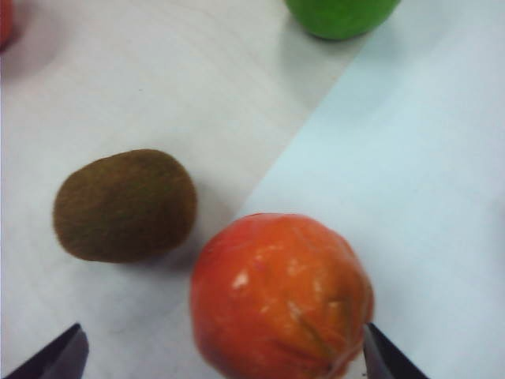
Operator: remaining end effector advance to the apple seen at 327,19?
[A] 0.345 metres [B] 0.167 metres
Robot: B
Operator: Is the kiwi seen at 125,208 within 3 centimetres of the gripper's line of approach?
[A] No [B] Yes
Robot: A
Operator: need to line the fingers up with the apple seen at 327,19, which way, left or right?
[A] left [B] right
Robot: B
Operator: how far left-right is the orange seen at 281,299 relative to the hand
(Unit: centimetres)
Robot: Right by 1.7 centimetres.
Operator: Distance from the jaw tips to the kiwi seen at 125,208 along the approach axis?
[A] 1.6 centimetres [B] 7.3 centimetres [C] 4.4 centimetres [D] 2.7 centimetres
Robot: B
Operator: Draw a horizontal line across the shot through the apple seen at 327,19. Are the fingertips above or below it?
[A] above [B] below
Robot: B
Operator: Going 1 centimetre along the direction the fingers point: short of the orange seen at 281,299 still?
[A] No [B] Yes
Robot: B
